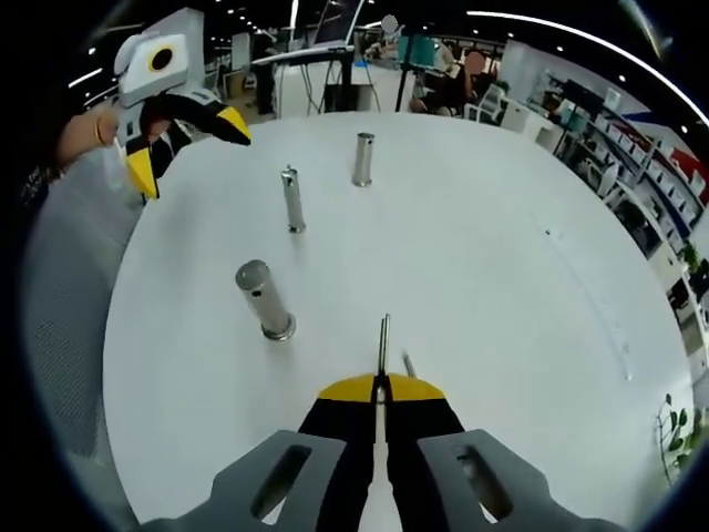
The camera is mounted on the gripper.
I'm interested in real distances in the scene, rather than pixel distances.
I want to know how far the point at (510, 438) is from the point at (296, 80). 83.3 inches
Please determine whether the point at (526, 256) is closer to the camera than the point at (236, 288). no
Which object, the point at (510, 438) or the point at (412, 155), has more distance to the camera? the point at (412, 155)
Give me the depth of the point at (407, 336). 6.6 inches
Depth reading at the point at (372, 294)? 7.3 inches
